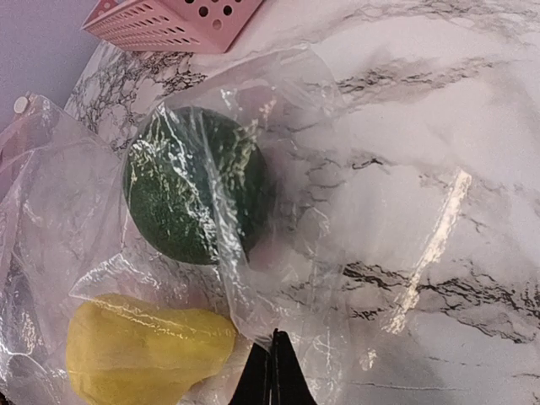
From the lens, the point at <337, 166> is about five inches away.
The image puts the point at <159, 229> at a depth of five inches.
From the lens, the point at <107, 121> is about twelve inches away.
Straight-line distance, the point at <159, 229> to the point at <426, 55>: six inches.
The straight-line distance between the point at <411, 229> and the point at <107, 121> is fourteen inches.
Along the camera's viewing axis, the point at <314, 232> is five inches out.
Between the point at <99, 83> and the point at <426, 55>, the nearer to the camera turns out to be the point at <426, 55>.
The camera is separated from the point at <411, 229> by four inches.
